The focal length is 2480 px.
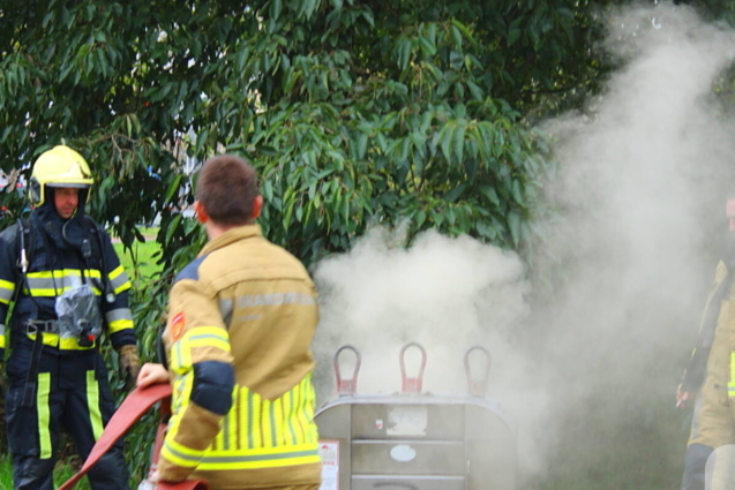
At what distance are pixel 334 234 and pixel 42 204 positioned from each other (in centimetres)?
176

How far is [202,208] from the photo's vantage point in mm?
6830

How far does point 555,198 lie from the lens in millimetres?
13011

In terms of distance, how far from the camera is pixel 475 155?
1136 cm

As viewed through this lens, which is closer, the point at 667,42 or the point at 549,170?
the point at 549,170

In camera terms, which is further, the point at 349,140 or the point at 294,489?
the point at 349,140

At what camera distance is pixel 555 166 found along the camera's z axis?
12.0m

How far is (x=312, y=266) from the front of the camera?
12.2 m

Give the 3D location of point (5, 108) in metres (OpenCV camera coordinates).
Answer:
(-1.85, -0.69, 12.65)

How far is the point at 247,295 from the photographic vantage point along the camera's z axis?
21.4 feet

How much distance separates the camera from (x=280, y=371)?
6.72m

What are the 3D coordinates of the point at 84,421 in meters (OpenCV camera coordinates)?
(-1.24, 0.78, 10.89)

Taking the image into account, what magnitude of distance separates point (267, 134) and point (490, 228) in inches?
44.9

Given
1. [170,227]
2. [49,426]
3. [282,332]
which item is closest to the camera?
[282,332]

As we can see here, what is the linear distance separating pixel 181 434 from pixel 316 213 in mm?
4860

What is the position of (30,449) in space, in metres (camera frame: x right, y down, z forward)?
(-1.44, 0.87, 10.59)

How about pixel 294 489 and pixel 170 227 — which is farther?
pixel 170 227

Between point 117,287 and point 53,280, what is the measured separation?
38cm

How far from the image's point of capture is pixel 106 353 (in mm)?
13789

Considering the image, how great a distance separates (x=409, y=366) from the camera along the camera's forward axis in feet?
36.9

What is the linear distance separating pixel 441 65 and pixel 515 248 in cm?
113

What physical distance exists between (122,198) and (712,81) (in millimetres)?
3470

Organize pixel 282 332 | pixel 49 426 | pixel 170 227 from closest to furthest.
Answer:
1. pixel 282 332
2. pixel 49 426
3. pixel 170 227
